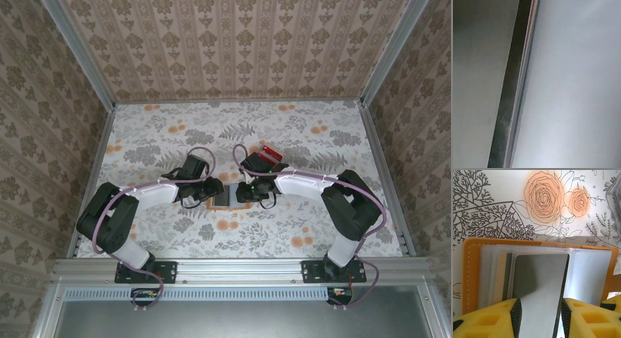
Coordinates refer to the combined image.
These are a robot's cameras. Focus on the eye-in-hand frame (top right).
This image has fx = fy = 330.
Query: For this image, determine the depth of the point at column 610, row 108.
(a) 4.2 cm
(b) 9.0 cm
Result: b
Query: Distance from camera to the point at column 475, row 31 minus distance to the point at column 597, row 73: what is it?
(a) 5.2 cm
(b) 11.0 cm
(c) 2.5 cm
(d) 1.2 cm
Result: c
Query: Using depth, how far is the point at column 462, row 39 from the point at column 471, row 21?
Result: 0.7 cm
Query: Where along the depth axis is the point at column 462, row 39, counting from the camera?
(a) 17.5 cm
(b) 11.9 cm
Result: b
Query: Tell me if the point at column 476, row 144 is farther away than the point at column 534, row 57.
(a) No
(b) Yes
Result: b
